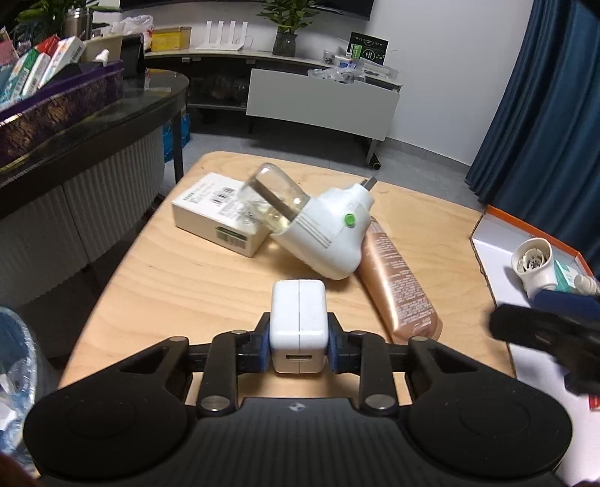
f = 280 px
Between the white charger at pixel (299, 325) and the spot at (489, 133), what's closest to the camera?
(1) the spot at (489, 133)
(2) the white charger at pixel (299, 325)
(2) the white charger at pixel (299, 325)
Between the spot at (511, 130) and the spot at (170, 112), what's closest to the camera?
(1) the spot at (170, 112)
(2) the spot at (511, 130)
(1) the spot at (170, 112)
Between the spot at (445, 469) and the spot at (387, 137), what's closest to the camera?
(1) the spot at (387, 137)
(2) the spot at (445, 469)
(2) the spot at (445, 469)
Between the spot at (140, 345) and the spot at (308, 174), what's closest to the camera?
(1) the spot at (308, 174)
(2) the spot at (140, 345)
(2) the spot at (140, 345)
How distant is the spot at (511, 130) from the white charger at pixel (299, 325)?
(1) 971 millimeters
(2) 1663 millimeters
(2) 1663 millimeters
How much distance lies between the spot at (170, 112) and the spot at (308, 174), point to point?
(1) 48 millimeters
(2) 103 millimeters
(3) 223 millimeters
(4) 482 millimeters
(3) 223 millimeters
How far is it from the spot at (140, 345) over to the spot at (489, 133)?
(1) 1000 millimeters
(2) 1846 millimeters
(2) 1846 millimeters
